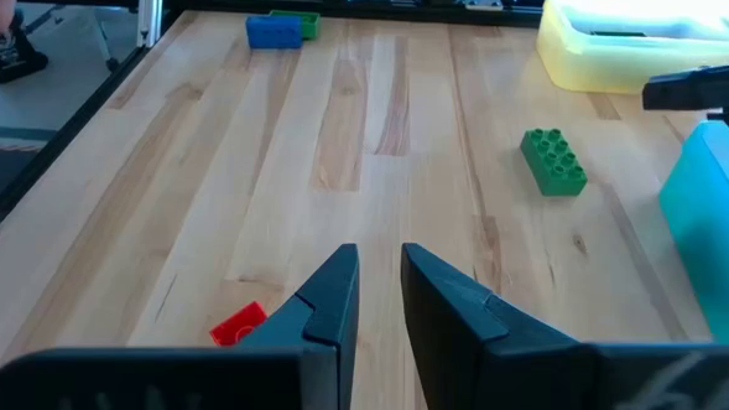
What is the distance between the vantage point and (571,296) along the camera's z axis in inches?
11.04

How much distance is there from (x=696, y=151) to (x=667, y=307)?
0.383 ft

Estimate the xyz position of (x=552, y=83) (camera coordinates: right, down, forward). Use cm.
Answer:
(21.3, -13.8, 46.1)

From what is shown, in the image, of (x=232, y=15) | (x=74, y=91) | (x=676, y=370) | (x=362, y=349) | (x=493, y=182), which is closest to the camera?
(x=676, y=370)

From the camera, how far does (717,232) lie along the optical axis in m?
0.269

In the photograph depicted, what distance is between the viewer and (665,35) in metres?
0.488

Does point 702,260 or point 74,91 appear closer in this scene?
point 702,260

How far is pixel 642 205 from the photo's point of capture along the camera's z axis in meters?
0.340

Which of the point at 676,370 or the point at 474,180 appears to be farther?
the point at 474,180

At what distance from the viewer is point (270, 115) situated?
40.3cm

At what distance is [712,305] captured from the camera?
0.267 metres

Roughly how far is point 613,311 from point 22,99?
2.345m

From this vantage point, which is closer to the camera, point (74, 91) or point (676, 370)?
point (676, 370)

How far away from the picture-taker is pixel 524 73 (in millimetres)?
475

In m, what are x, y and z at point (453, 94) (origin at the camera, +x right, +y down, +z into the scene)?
(0.096, -0.120, 0.440)

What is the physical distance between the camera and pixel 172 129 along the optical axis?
0.383 meters

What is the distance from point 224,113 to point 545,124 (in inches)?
12.73

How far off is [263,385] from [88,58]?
2.516 meters

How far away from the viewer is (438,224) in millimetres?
317

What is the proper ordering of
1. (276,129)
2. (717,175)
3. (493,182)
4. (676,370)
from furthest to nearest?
1. (276,129)
2. (493,182)
3. (717,175)
4. (676,370)

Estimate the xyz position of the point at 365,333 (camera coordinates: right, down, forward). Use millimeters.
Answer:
(1, 81, 256)

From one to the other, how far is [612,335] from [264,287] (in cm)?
22.8

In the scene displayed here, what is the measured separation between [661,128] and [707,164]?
0.490 feet
